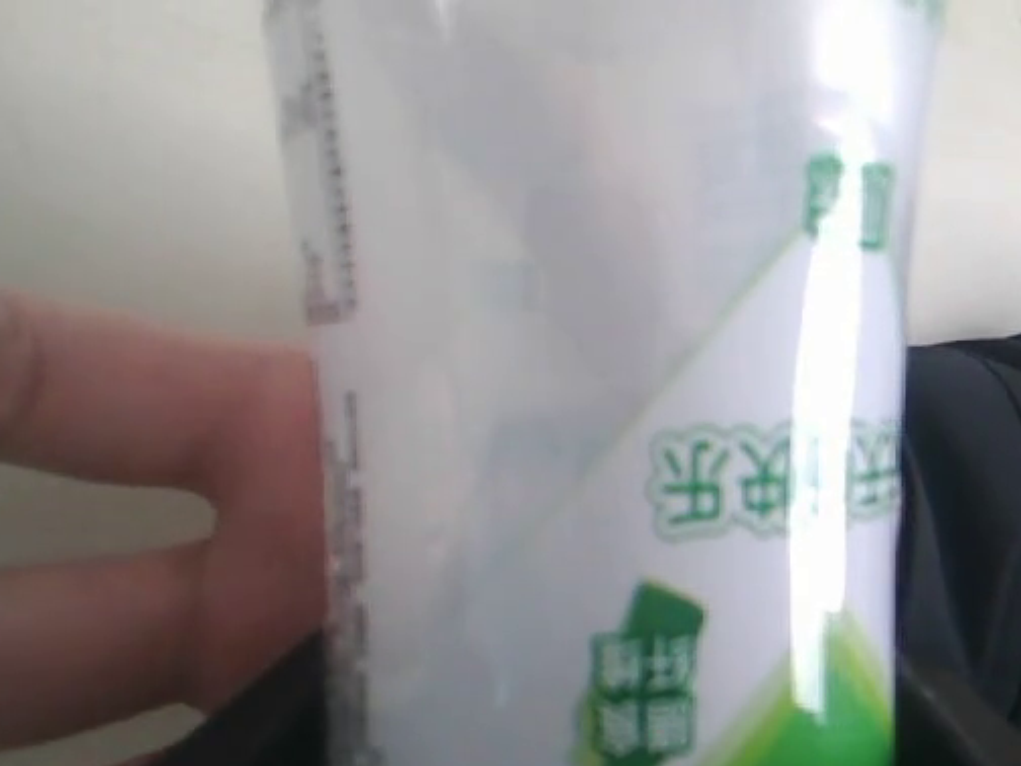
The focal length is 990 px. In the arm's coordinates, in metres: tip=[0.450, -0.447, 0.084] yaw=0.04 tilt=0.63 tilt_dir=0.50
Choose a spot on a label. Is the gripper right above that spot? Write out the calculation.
Label: pixel (637, 610)
Going straight down, the gripper lands at: (352, 557)
Error right in the image ≈ -0.022 m, after correcting for the viewing angle (in raw pixels, the point is right of the landing spot)
Error up in the image ≈ 0.023 m, after correcting for the viewing angle (in raw pixels, the point is below the landing spot)
Image right, in the arm's axes = (cos(yaw), sin(yaw)) = (cos(0.04), sin(0.04)) = (0.999, 0.040)
Image up, in the arm's axes = (-sin(yaw), cos(yaw)) = (-0.040, 0.999)
Move = error right × image right + error up × image up = -0.022 × (0.999, 0.040) + 0.023 × (-0.040, 0.999) = (-0.023, 0.022) m
New position = tip + move = (0.450, -0.447) + (-0.023, 0.022) = (0.427, -0.425) m
Distance to move = √((-0.023)² + 0.022²) = 0.032 m
Lined up (within 0.02 m)? 0.032 ≥ 0.02, so no
